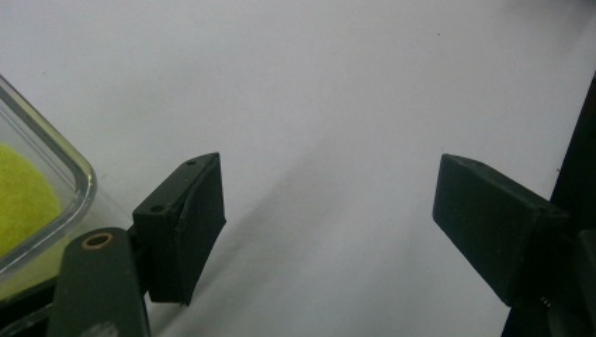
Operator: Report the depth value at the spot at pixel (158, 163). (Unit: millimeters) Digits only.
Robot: 144
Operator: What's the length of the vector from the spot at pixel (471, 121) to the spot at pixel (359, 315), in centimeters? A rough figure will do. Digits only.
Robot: 14
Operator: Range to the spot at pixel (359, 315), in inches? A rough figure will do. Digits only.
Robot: 5
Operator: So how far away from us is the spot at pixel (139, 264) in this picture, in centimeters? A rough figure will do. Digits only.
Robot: 7
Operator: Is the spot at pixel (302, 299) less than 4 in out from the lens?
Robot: no
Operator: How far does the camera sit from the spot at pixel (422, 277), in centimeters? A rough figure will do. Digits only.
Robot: 15
